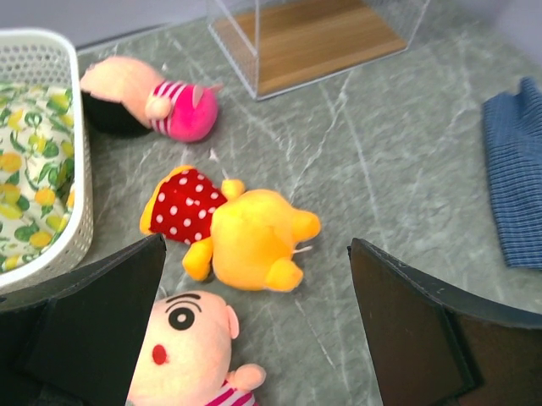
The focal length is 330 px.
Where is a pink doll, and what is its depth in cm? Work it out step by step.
Location: (129, 99)
Endpoints: (82, 91), (217, 106)
Apparent size = √((217 - 82)² + (106 - 91)²) = 136 px
Physical size ≈ 16.4 cm
Distance = focal length × physical size / apparent size = 330 × 16.4 / 136 = 39.8 cm
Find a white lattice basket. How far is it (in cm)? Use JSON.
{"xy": [38, 57], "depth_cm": 45.2}
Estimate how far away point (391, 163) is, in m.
0.478
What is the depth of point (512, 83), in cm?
56.9
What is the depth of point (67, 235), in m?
0.313
